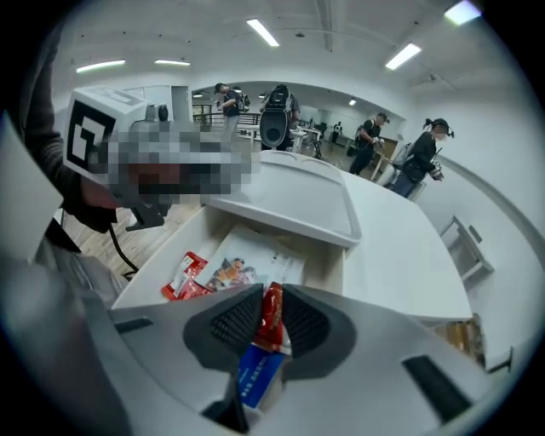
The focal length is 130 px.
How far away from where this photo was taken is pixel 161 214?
0.402 feet

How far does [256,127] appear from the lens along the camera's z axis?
172.5 cm

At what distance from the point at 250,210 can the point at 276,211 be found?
0.026 metres

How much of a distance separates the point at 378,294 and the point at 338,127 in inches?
245.35

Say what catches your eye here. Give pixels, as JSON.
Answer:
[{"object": "blue packet", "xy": [255, 375]}, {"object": "red packet", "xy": [271, 320]}, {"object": "printed leaflet", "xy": [255, 255]}]

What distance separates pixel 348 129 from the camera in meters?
4.248

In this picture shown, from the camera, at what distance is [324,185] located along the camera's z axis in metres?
0.192

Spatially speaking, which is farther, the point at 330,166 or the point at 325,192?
the point at 330,166

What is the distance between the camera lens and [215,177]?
11.9 centimetres

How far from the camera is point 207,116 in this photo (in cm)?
374.1

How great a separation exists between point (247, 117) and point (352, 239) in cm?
529.0

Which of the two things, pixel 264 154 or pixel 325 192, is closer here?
pixel 325 192

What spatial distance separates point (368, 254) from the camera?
0.212 m

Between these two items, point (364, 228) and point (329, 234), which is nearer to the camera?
point (329, 234)

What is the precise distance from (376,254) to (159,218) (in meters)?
0.361

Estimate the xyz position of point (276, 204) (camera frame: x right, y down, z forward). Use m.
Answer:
(0.002, -0.016, 0.140)

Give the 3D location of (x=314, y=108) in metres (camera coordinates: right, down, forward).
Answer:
(1.599, -4.369, 4.011)

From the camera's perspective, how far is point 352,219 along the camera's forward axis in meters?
0.139
